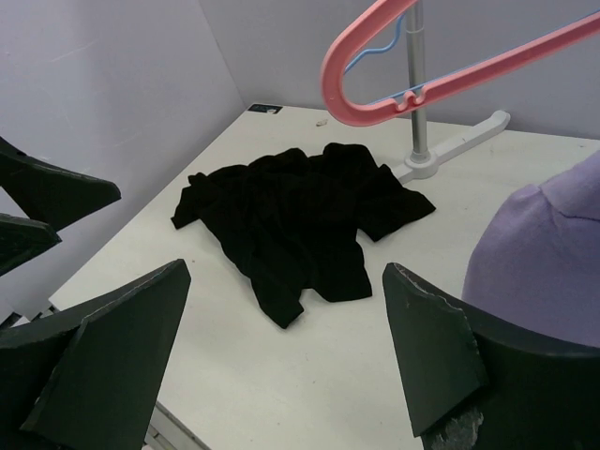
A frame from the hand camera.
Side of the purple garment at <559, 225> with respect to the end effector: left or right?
right
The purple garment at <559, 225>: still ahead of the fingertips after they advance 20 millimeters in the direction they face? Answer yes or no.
no
